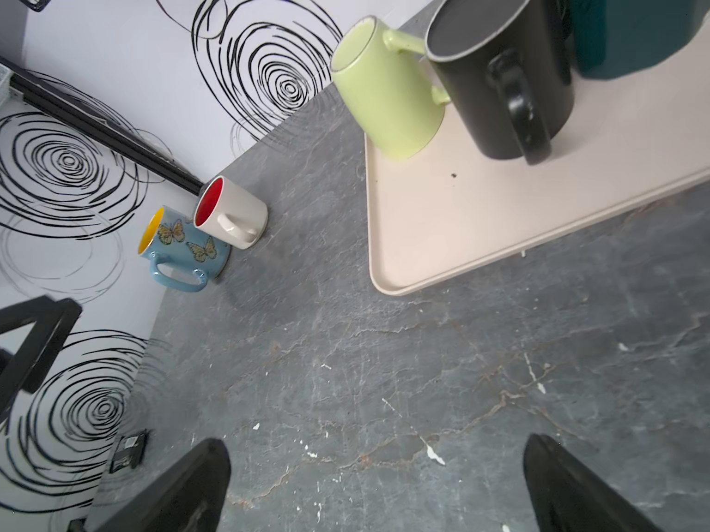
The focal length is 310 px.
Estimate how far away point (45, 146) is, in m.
0.65
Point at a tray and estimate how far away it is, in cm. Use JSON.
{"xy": [663, 128], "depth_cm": 19.4}
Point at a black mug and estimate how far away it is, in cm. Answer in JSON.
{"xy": [494, 43], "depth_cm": 18.1}
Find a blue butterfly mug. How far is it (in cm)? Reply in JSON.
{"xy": [177, 245], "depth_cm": 49.4}
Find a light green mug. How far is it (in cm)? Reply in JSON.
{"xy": [392, 98], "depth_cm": 28.8}
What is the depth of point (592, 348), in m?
0.18
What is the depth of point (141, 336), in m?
0.73
